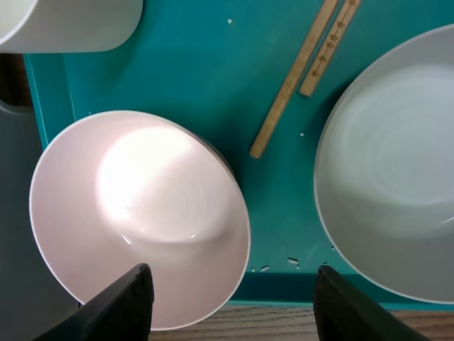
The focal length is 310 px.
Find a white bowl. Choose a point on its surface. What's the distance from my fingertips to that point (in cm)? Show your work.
Where the fingertips would meet: at (231, 282), depth ≈ 9.5 cm
White bowl: at (138, 203), depth ≈ 20.1 cm
Forward = object depth - fingertip depth = 20.1 - 9.5 = 10.6 cm
Right of the fingertips ≈ -6.1 cm
Down from the fingertips ≈ -1.2 cm
Total distance = √(forward² + right² + down²) = √(10.6² + (-6.1)² + (-1.2)²) = 12.3 cm
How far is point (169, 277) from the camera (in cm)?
19.2
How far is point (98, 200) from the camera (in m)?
0.195
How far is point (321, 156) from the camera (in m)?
0.141
